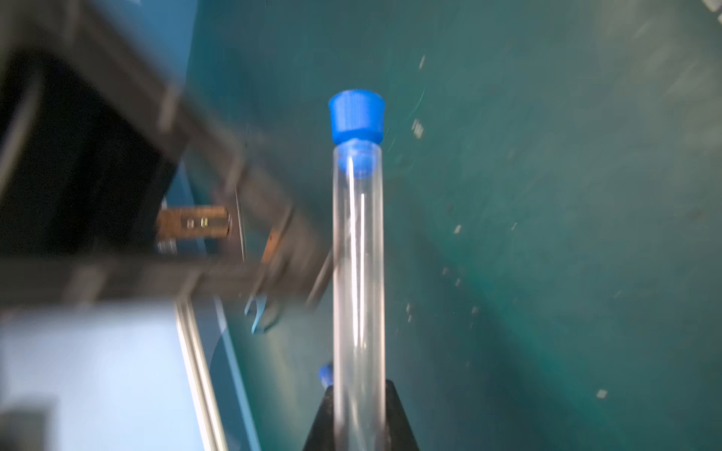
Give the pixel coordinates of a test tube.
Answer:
(358, 254)

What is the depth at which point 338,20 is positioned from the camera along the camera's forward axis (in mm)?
235

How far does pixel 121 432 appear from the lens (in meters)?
0.414

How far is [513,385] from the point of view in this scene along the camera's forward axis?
16.9 centimetres

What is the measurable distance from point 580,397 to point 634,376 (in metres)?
0.029

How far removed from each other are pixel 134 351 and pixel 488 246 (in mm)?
595

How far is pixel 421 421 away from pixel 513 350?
112mm

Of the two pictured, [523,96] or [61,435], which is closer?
[523,96]

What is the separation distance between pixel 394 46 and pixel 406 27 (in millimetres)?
14

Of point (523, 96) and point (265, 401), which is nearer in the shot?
point (523, 96)

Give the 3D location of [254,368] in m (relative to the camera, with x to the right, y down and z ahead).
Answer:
(-0.198, 0.225, 0.487)

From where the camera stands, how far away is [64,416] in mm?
386

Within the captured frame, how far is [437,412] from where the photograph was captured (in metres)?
0.214

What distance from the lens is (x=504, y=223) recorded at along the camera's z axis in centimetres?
16.2

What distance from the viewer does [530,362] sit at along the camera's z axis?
0.161 metres

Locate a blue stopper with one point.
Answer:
(356,118)

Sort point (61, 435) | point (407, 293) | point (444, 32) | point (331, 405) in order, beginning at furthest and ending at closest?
point (61, 435), point (407, 293), point (444, 32), point (331, 405)

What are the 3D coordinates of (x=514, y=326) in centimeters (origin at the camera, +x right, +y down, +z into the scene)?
(10.3, 5.1, 16.5)

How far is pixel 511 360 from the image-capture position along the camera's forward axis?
0.553 ft
